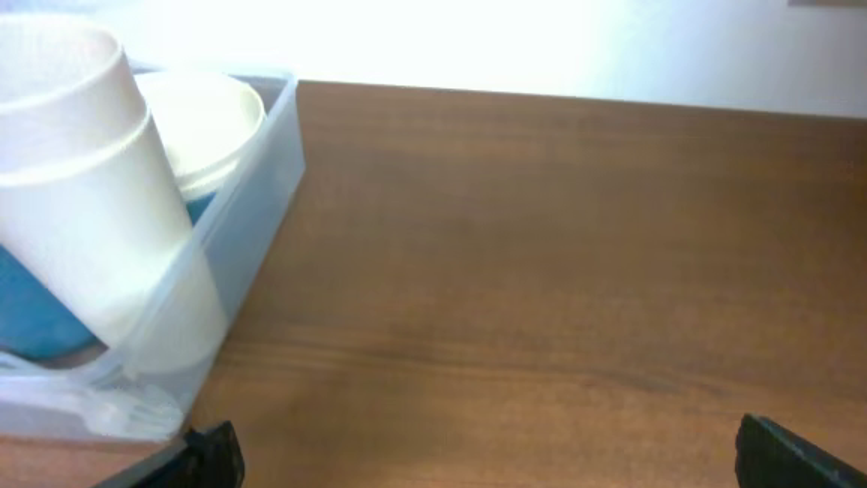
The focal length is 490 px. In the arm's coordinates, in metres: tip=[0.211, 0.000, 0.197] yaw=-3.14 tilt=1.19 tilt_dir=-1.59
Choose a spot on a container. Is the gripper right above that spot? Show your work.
Container: pixel (108, 382)
Going straight down, the gripper lands: below the image
Gap right in the image ≈ -0.172 m
Gap up in the image ≈ 0.078 m
Image right, in the arm's axes = (cos(yaw), sin(yaw)) = (cos(-3.14), sin(-3.14)) = (-1.000, -0.002)
Image up, in the arm's axes = (-sin(yaw), cos(yaw)) = (0.002, -1.000)
Move = gap right · image right + gap up · image up = -0.172 · (-1.000, -0.002) + 0.078 · (0.002, -1.000) = (0.172, -0.078) m
New position = tip + move = (0.211, 0.000) + (0.172, -0.078) = (0.383, -0.078) m
Distance to move = √(0.172² + (-0.078)²) = 0.189 m
Lined up (within 0.02 m)? 0.189 ≥ 0.02, so no
